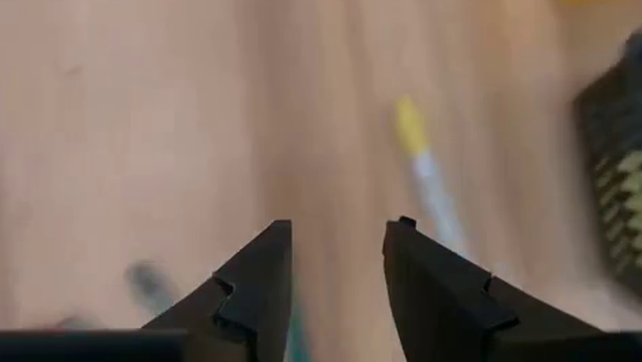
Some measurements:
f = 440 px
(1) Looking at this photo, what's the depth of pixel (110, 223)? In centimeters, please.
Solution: I'd say 18.4 cm.
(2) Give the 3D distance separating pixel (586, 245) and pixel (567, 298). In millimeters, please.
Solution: It comes to 25 mm.
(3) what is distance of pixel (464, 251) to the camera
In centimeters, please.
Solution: About 19.5 cm from the camera.
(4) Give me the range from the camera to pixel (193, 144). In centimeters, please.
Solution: It's about 18.7 cm away.
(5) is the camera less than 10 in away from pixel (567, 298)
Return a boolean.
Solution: True
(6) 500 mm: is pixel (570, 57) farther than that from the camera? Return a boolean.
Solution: False
